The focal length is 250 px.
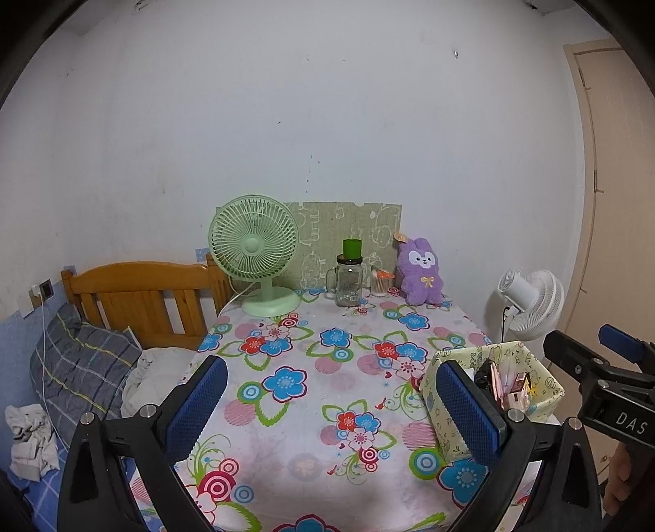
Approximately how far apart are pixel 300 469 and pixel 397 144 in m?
0.84

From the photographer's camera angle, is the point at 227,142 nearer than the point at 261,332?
No

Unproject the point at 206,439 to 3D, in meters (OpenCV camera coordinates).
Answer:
(-0.189, 0.236, 0.299)

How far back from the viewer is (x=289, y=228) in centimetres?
56.2

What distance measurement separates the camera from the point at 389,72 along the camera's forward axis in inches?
22.70

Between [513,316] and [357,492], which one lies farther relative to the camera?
[513,316]

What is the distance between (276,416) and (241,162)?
691 mm

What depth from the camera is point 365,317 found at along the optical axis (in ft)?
2.17

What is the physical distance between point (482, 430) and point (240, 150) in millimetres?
819

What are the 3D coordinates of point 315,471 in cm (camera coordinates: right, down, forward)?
(-1.9, 24.9, 27.0)

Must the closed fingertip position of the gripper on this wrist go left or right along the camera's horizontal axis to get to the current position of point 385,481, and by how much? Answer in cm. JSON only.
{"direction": "right", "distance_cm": 7.3}

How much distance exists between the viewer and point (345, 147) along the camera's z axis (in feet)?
2.23

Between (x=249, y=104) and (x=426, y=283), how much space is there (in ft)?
2.54

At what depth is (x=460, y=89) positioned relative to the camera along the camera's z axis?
0.59 m

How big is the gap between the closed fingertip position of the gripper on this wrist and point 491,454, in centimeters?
9.4

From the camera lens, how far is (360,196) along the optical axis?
2.434 ft

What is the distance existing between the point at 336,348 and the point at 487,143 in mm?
874

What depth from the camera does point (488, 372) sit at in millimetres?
330

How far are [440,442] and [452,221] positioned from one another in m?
0.72

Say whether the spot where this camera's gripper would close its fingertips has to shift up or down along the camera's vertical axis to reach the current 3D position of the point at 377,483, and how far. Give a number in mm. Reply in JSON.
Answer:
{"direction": "down", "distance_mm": 223}

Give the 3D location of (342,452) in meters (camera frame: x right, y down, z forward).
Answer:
(0.017, 0.236, 0.301)

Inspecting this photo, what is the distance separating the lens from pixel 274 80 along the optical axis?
1.875ft

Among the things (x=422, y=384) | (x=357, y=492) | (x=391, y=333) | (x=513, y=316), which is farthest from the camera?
(x=513, y=316)

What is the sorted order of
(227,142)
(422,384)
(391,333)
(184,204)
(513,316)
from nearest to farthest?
(422,384)
(391,333)
(227,142)
(184,204)
(513,316)

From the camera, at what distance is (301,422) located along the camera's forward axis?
353mm

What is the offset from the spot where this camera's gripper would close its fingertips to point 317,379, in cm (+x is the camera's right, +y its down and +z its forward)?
(-2.3, 14.0, 31.8)

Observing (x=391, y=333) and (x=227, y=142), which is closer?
(x=391, y=333)
